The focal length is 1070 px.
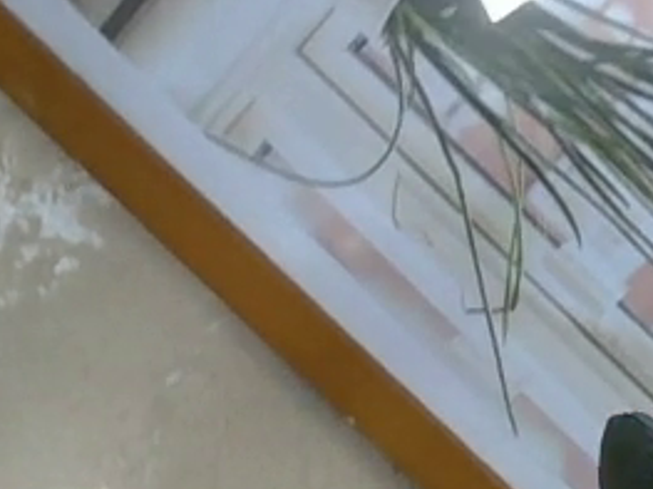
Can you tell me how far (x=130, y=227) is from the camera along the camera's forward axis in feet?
1.200

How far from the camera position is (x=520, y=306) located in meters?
0.367

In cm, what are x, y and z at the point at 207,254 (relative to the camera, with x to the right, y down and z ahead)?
(-4.1, 0.3, 36.5)

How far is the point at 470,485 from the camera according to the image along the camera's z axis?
356 mm

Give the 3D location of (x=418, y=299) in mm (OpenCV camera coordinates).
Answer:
(31, 19, 364)

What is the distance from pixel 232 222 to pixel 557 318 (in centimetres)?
11.7

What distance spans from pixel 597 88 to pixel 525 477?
0.138 metres

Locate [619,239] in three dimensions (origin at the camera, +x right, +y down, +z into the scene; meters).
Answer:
(0.103, -0.002, 0.372)

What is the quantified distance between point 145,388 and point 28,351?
41 millimetres

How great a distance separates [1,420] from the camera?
35.2cm

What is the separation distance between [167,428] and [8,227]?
8.7 cm

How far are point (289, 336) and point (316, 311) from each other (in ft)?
0.041

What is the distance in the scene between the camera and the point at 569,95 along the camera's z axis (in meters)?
0.375

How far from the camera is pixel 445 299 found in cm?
36.5

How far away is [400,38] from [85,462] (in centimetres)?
18.1

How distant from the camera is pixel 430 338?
36.2cm

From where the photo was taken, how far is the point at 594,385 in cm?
36.3

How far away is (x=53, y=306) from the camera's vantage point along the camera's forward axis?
359 mm
